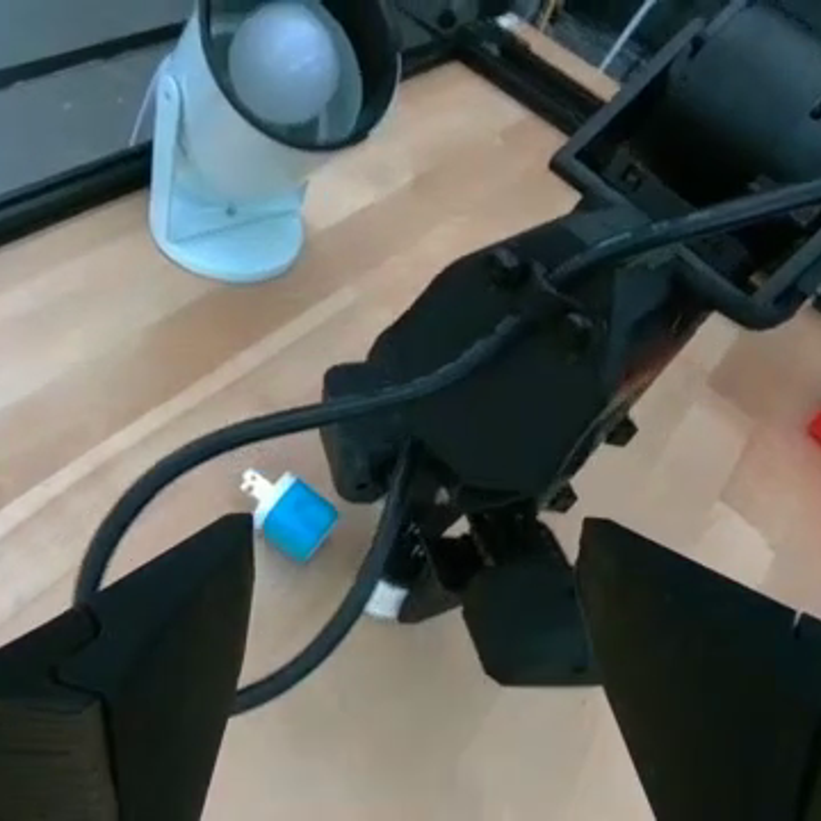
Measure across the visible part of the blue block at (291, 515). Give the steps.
True size ≈ 5.5 cm
Edge pixels: (242, 476), (324, 541)
Apparent size = √((324 − 242)² + (541 − 476)²) = 105 px
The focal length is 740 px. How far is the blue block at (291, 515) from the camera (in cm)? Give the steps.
Distance = focal length × true size / apparent size = 740 × 5.5 / 105 = 38.8 cm
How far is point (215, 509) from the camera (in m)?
0.383
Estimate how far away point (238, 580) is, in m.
0.093
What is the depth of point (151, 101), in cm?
49.8
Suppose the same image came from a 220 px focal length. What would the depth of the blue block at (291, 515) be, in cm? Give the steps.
Distance = focal length × true size / apparent size = 220 × 5.5 / 105 = 11.5 cm
